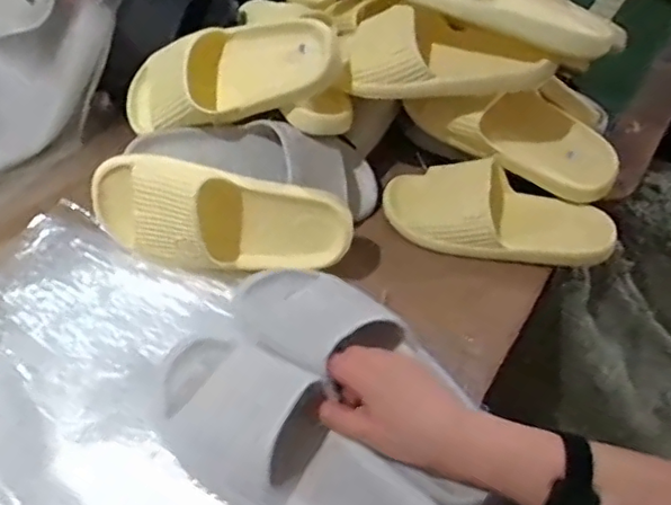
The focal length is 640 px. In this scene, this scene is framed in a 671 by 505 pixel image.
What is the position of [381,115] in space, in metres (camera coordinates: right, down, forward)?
(0.058, -0.173, 0.804)

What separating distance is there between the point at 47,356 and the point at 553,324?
0.562 metres

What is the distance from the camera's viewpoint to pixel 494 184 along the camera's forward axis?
2.391ft

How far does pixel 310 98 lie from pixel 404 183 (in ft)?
0.495

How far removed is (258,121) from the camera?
70.0 centimetres

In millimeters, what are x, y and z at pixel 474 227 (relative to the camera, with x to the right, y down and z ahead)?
(153, -28, 701)

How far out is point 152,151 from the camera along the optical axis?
673 mm

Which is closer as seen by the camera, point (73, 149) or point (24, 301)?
point (24, 301)

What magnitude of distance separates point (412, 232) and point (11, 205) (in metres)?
0.488

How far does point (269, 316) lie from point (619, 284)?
1.452ft

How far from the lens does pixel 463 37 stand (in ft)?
2.293

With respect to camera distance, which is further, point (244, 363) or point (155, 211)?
point (155, 211)

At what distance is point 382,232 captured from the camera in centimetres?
75.2

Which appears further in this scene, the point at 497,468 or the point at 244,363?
the point at 244,363

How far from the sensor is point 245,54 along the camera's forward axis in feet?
2.303

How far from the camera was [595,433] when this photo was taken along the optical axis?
797mm

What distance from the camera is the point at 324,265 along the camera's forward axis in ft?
2.213

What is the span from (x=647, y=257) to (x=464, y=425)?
469 mm

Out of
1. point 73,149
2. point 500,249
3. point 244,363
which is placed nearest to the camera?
point 244,363

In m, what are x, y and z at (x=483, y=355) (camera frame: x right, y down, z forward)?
(0.147, 0.102, 0.632)

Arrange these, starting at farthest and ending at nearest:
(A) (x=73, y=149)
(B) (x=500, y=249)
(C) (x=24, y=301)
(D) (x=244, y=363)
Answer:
(A) (x=73, y=149) → (B) (x=500, y=249) → (C) (x=24, y=301) → (D) (x=244, y=363)

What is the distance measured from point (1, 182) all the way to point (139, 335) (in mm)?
357

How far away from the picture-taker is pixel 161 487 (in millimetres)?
538
